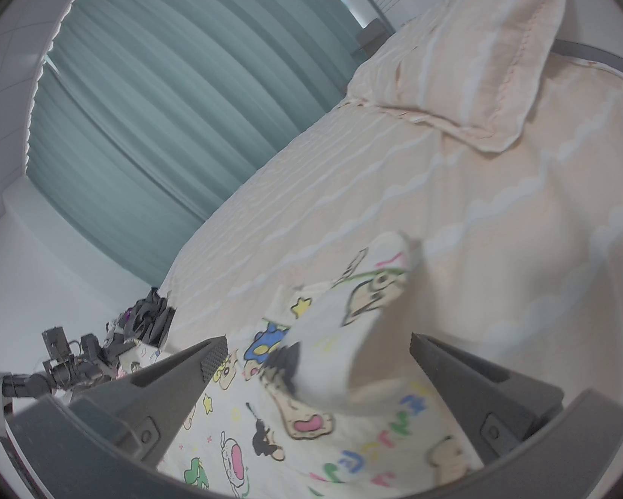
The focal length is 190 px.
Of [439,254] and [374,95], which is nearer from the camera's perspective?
[439,254]

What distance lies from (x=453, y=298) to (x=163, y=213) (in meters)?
1.938

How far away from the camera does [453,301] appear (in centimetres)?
9.5

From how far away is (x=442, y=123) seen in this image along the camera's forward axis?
178 mm

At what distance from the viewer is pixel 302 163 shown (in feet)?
1.568

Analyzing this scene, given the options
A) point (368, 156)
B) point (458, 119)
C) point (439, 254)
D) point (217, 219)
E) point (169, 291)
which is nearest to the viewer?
point (439, 254)

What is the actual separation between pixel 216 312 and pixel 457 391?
32.4 cm

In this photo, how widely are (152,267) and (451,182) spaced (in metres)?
2.497

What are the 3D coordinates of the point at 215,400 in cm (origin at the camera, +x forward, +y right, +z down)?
(16.8, -10.5, 16.6)

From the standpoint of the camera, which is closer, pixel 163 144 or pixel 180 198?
pixel 163 144

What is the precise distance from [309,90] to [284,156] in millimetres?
636

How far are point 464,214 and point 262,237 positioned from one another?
0.306 m

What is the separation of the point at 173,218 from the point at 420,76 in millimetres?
1866

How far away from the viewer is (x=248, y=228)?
44.1 centimetres

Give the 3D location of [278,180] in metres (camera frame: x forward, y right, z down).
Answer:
(0.538, -0.095, -0.199)

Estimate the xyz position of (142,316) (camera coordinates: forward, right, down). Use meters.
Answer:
(0.484, -0.539, 0.219)

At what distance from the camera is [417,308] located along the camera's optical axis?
0.353ft

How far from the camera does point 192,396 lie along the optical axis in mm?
60

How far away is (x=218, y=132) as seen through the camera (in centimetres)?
109.0

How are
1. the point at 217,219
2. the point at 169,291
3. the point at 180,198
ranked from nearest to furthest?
1. the point at 169,291
2. the point at 217,219
3. the point at 180,198

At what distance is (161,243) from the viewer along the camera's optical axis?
5.252ft

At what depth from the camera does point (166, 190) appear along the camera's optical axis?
130.6 cm

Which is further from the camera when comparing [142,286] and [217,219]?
[142,286]
